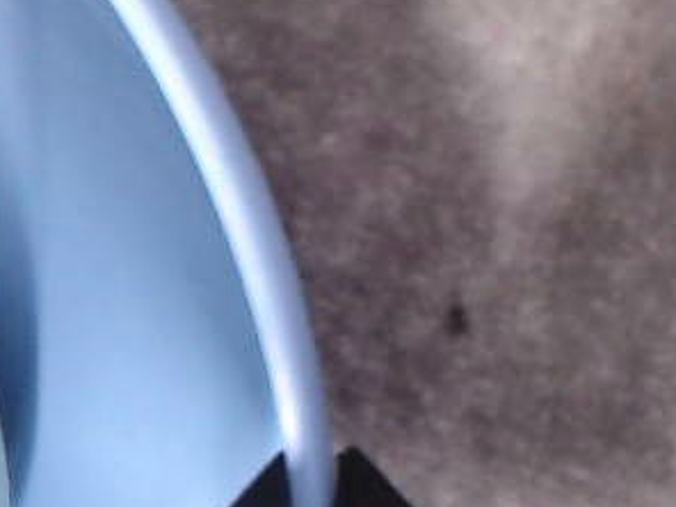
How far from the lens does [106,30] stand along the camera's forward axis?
0.412 feet

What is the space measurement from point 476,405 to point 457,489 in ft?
0.038

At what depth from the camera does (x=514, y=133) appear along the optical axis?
111 millimetres

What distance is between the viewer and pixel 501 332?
117 millimetres

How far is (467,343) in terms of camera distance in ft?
0.391

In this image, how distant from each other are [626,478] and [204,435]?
53 millimetres

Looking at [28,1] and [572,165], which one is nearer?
[572,165]

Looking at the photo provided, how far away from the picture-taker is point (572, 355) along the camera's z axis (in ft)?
0.372

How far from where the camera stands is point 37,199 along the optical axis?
0.140 m

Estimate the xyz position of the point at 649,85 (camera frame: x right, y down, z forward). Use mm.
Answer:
(31, -17, 103)

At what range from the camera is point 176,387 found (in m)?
0.134

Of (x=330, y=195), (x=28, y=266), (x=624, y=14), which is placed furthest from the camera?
(x=28, y=266)

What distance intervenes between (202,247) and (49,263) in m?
0.028

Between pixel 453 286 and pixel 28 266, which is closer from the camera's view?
pixel 453 286

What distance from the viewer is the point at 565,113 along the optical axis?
0.354 feet

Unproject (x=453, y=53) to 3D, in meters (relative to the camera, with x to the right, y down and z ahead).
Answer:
(0.013, -0.022, 0.112)

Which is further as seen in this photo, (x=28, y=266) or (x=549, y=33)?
(x=28, y=266)

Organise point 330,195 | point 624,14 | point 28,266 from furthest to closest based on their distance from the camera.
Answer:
point 28,266 > point 330,195 > point 624,14

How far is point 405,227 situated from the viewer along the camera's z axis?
120 mm

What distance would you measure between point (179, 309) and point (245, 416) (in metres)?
0.016

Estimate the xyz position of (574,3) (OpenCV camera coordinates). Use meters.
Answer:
(0.024, -0.025, 0.105)

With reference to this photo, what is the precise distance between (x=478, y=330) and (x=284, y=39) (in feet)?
0.134

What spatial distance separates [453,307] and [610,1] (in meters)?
0.038
